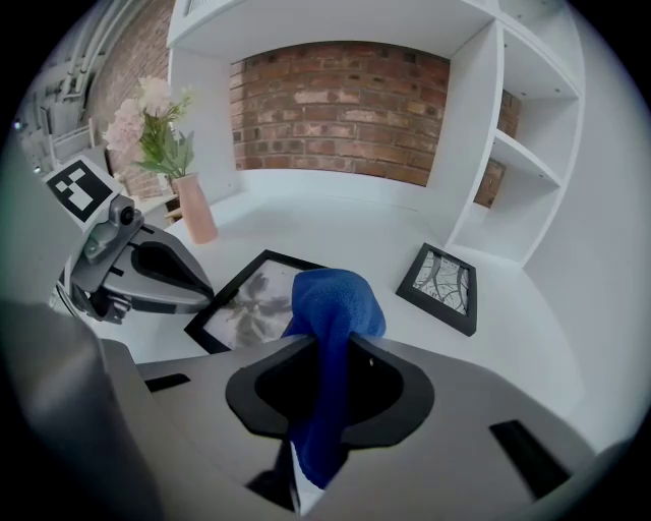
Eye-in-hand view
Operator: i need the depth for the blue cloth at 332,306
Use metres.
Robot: ~0.106m.
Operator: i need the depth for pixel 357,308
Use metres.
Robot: ~0.106m.
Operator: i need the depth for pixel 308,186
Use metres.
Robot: ~0.499m.
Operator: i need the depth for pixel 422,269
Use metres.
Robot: ~0.222m.
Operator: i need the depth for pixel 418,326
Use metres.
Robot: ~0.159m.
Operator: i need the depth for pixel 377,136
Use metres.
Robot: ~0.422m.
